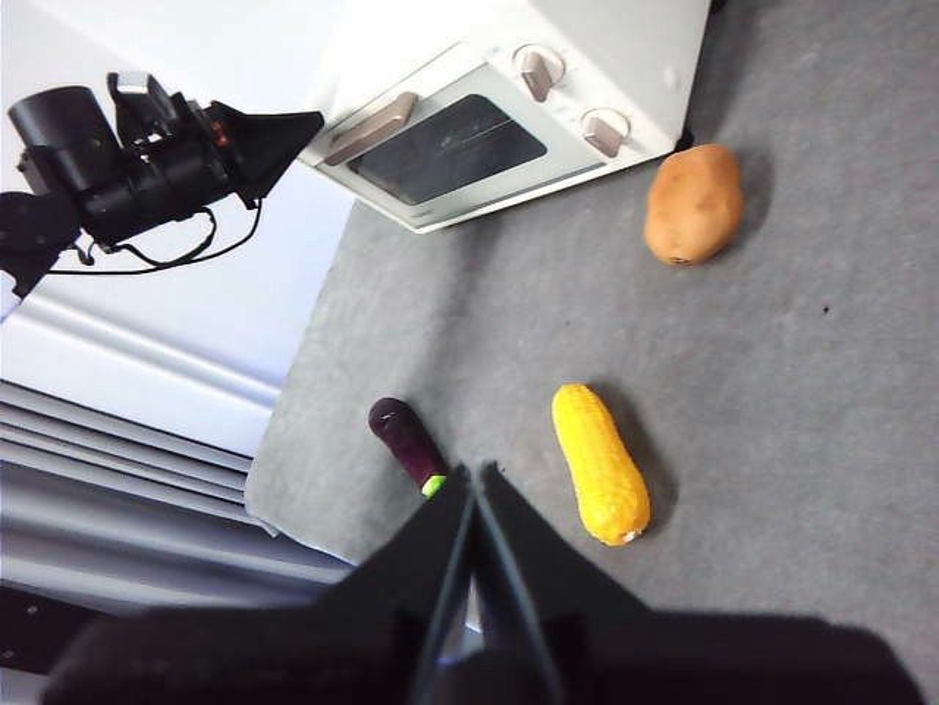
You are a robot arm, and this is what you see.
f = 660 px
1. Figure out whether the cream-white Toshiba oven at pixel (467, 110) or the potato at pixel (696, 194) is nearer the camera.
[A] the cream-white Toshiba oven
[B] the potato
[B] the potato
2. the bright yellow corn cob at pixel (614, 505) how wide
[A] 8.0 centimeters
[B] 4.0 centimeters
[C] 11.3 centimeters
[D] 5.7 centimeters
[B] 4.0 centimeters
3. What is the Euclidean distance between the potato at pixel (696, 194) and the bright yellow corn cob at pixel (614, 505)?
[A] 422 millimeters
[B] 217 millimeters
[B] 217 millimeters
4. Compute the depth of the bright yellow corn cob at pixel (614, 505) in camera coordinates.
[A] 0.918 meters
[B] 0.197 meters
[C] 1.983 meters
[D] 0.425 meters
[D] 0.425 meters
